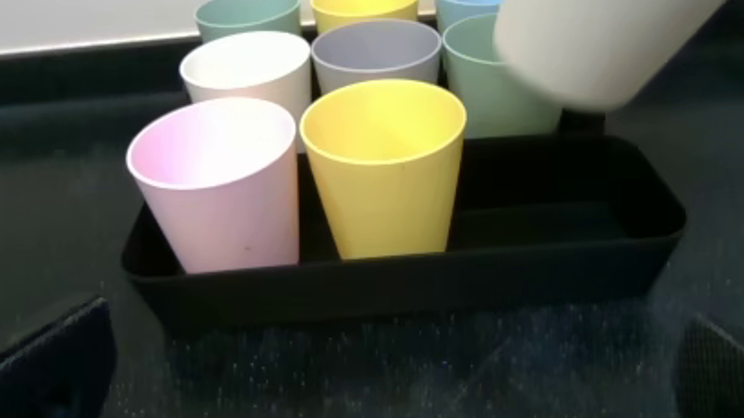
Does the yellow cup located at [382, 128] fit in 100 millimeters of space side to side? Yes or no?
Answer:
yes
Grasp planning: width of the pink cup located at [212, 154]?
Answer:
66 millimeters
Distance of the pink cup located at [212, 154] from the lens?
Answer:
294 millimeters
